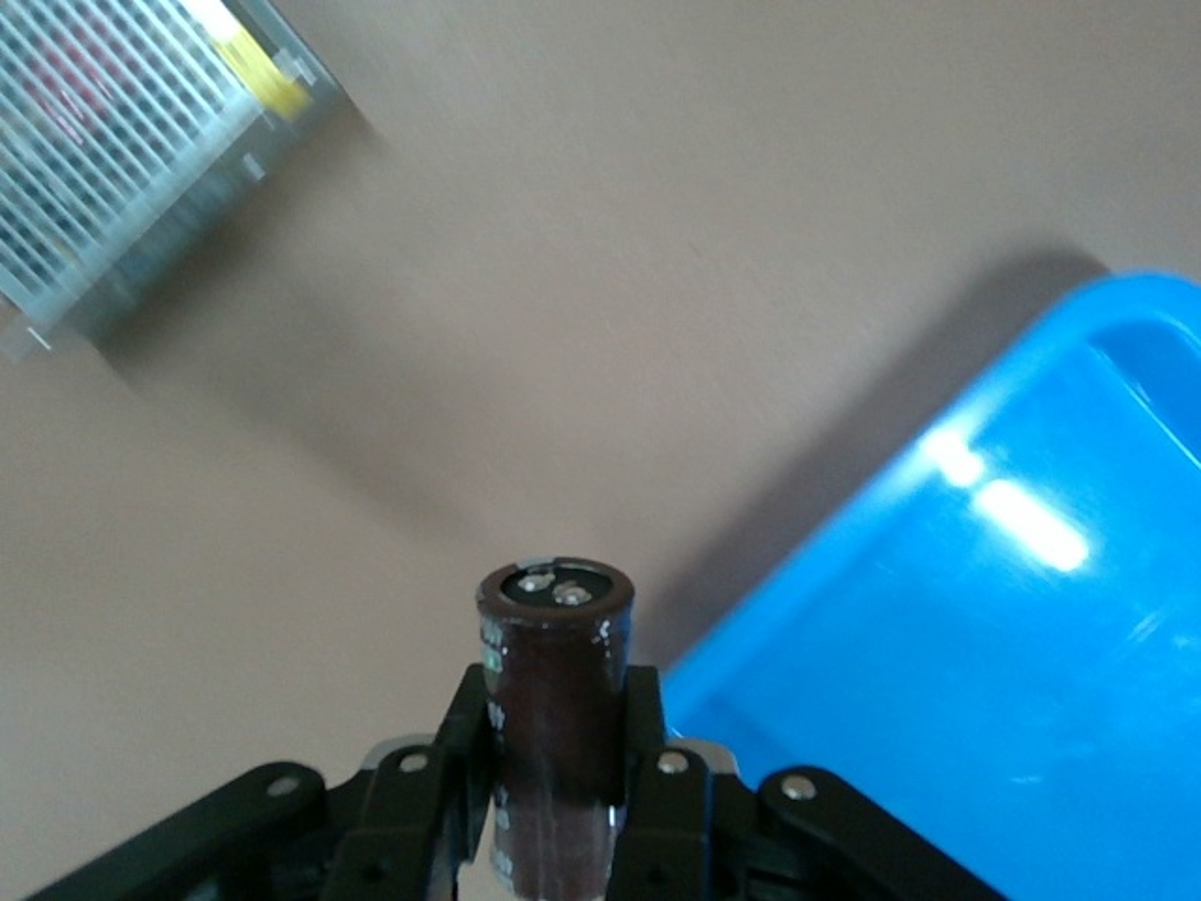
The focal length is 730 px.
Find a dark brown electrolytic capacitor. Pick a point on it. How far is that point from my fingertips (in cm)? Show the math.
Where the fingertips would meet: pixel (560, 733), depth ≈ 16.4 cm
Dark brown electrolytic capacitor: pixel (552, 614), depth ≈ 12.6 cm
Ahead = object depth - fingertip depth = 12.6 - 16.4 = -3.8 cm
Right of the fingertips ≈ 0.1 cm
Down from the fingertips ≈ -3.5 cm
Distance = √(ahead² + right² + down²) = √((-3.8)² + 0.1² + (-3.5)²) = 5.2 cm
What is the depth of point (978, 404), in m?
0.231
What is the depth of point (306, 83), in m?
0.211
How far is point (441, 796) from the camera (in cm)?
11.0
